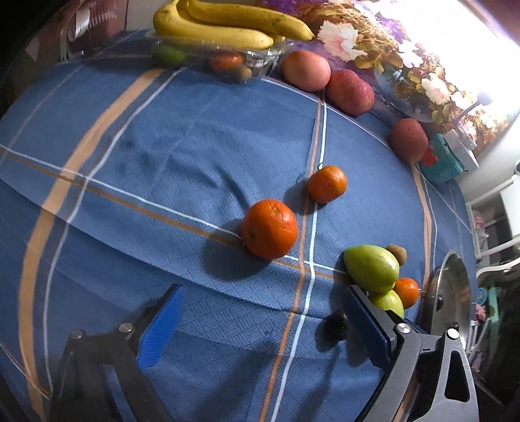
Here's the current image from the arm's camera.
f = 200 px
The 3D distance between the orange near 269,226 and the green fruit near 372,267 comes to 9.3 centimeters.
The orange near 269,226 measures 3.7 centimeters across.
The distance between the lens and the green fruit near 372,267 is 14.2 centimeters.
